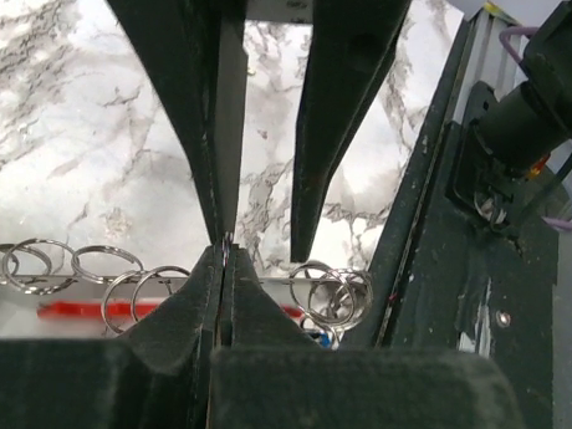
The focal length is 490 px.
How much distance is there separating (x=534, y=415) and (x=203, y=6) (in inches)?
12.96

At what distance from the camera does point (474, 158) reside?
0.44 metres

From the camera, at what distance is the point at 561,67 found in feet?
1.22

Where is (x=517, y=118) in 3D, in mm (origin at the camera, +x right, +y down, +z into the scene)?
(195, -81, 422)

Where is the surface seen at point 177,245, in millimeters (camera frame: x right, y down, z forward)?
(-60, 17, 265)

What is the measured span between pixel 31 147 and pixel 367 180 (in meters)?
0.23

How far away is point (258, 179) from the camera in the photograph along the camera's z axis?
318 mm

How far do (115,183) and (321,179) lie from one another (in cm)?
16.9

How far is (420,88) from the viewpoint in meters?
0.48

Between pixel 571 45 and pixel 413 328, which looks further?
pixel 571 45

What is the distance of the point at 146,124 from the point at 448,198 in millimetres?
249

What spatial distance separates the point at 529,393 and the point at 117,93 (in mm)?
329

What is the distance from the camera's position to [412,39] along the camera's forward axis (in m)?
0.53

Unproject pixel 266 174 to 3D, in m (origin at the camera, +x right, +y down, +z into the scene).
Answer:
(-0.013, -0.027, 0.324)

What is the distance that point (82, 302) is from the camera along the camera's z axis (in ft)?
0.74

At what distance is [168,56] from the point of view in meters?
0.11

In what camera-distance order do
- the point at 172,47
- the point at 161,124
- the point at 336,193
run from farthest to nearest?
the point at 336,193, the point at 161,124, the point at 172,47

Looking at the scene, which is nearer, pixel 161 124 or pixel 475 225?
pixel 161 124

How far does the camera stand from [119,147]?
28.0 centimetres

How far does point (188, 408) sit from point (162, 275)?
0.668 feet

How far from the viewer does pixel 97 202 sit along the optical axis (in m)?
0.26

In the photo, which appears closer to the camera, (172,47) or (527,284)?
(172,47)

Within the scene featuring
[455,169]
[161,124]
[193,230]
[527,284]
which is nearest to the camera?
[193,230]
